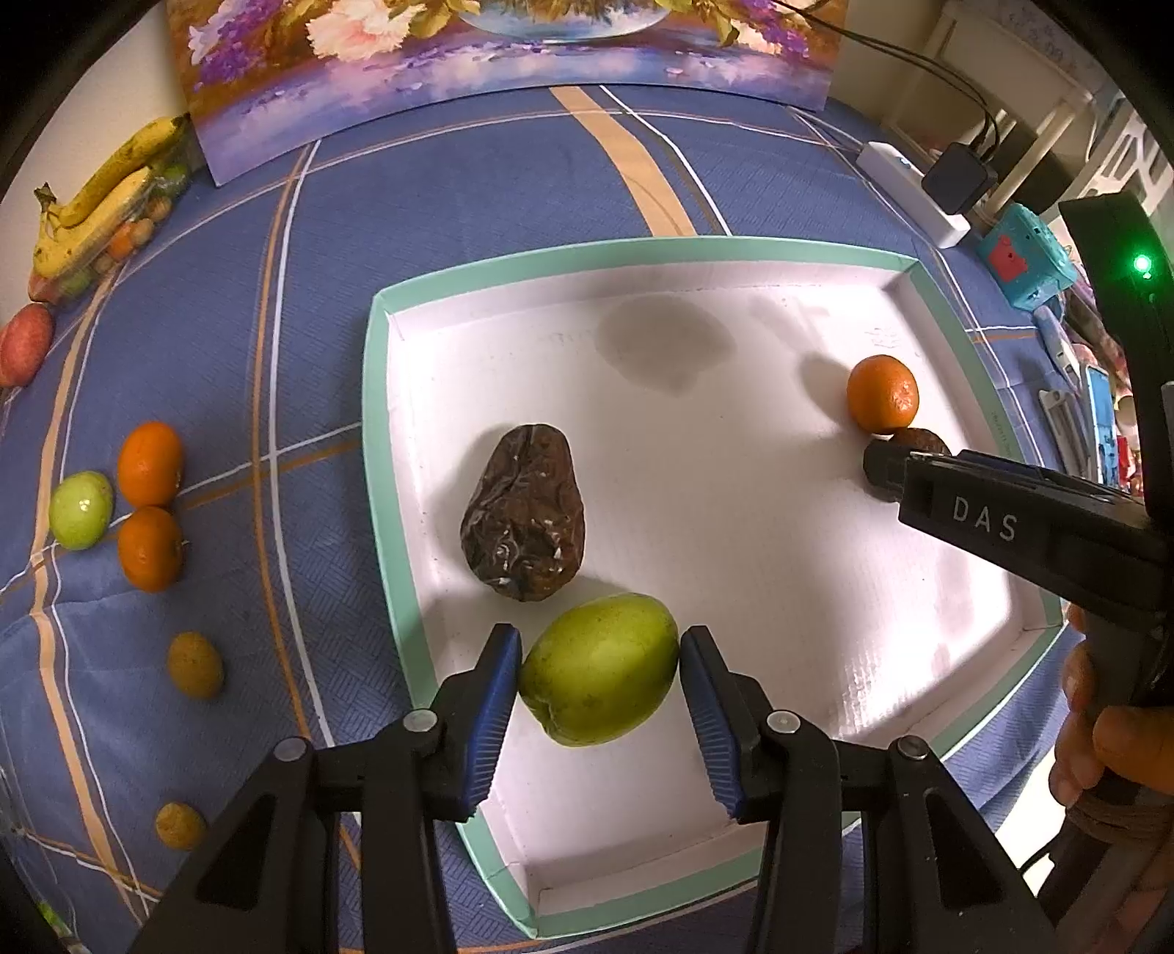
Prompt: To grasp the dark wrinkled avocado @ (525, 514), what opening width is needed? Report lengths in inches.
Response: That'd be about 1.4 inches.

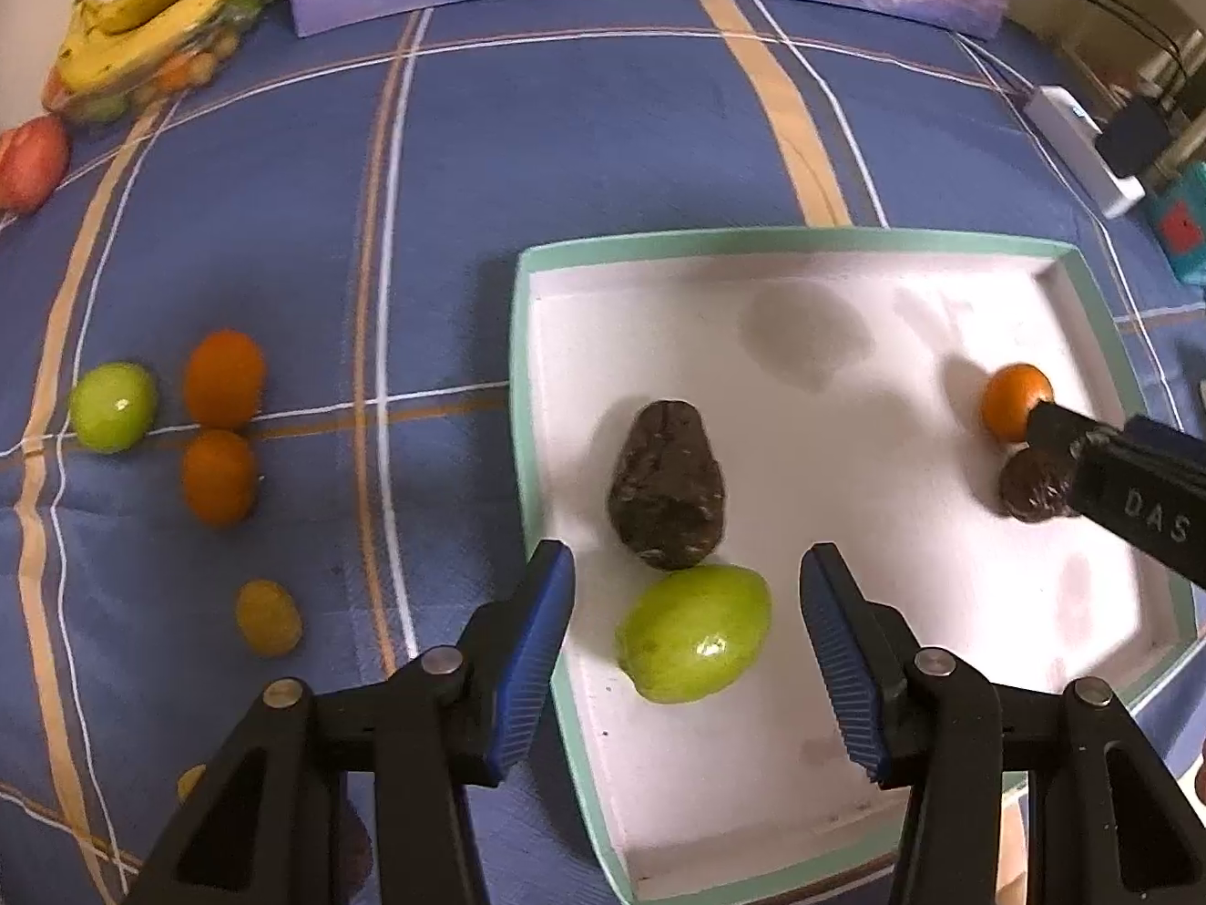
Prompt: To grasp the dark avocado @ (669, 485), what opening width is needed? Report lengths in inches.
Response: That'd be about 1.4 inches.

